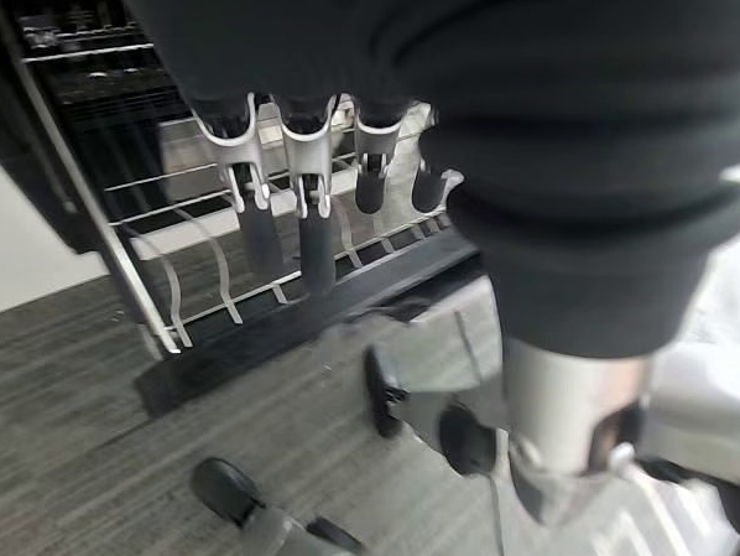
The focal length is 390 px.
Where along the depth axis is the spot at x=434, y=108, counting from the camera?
about 0.067 m

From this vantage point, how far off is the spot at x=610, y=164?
about 0.053 m

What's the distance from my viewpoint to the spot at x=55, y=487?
about 0.564 m

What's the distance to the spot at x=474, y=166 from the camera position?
about 0.065 m

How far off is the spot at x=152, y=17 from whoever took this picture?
about 0.067 m

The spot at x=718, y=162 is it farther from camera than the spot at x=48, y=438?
no

